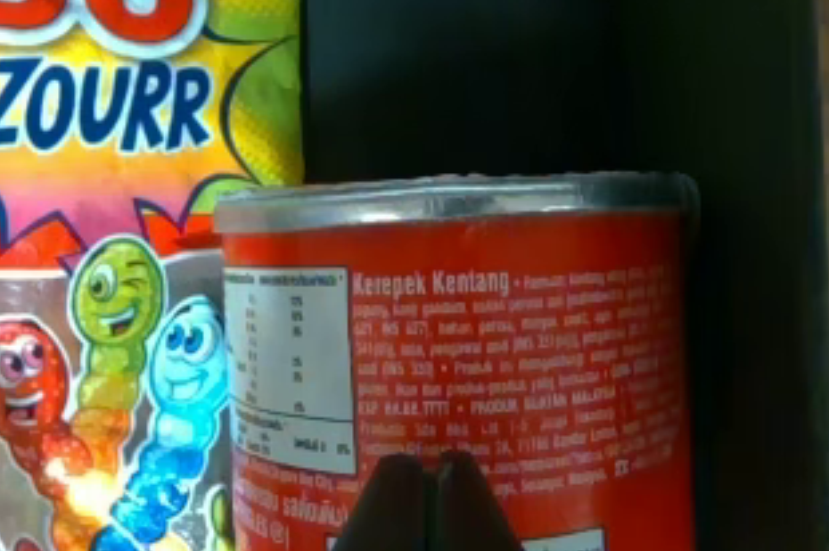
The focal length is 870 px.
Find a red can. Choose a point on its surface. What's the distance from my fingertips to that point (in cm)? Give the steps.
Where the fingertips would meet: pixel (412, 520), depth ≈ 9.5 cm
Red can: pixel (455, 308), depth ≈ 9.9 cm
Forward = object depth - fingertip depth = 9.9 - 9.5 = 0.4 cm
Right of the fingertips ≈ 0.5 cm
Down from the fingertips ≈ -2.3 cm
Straight-line distance = sqrt(forward^2 + right^2 + down^2) = sqrt(0.4^2 + 0.5^2 + (-2.3)^2) = 2.4 cm
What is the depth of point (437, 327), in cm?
9.9
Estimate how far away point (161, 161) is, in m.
0.143
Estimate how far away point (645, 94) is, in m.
0.152
